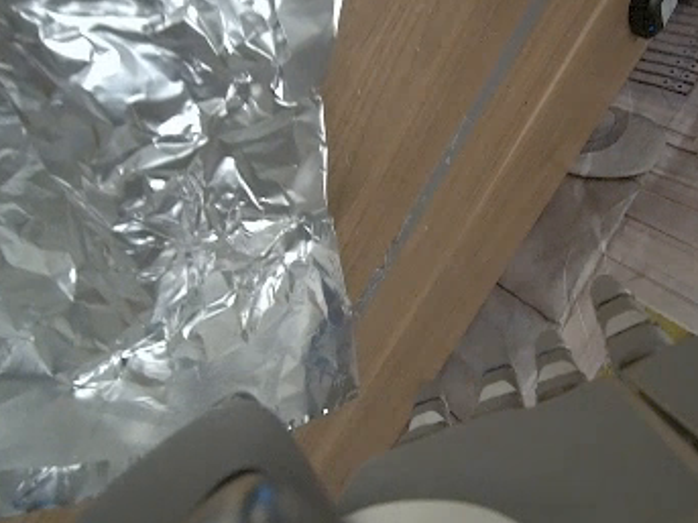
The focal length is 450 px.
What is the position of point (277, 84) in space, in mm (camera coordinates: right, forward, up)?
(-24, 174, 58)

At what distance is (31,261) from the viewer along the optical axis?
195mm

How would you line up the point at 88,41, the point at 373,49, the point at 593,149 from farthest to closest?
the point at 593,149, the point at 373,49, the point at 88,41

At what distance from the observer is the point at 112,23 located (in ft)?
0.479

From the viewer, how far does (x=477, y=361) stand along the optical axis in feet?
2.025

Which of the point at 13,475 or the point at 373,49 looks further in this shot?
the point at 373,49

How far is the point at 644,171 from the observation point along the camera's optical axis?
0.520 m

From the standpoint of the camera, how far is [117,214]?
0.169 m

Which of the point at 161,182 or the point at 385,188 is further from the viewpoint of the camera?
the point at 385,188

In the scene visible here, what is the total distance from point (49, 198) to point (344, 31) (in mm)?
169

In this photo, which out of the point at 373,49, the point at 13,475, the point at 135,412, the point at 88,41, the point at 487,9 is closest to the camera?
the point at 88,41

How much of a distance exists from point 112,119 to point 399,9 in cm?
19.7

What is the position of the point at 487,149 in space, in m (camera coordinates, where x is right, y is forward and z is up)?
(0.137, 0.433, 0.100)

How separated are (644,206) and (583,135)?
0.117 meters

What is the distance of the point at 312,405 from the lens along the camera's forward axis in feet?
0.641

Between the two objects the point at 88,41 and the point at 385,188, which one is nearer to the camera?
the point at 88,41

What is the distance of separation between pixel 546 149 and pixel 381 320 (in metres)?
0.270

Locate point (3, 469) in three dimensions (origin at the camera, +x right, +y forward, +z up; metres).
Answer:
(-0.113, 0.168, -0.065)

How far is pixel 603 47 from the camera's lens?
0.482 m

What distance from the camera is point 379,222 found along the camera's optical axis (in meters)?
0.382

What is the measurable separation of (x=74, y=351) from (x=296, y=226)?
9.8cm

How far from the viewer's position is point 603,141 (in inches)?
22.44

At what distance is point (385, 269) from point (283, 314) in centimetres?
22.2
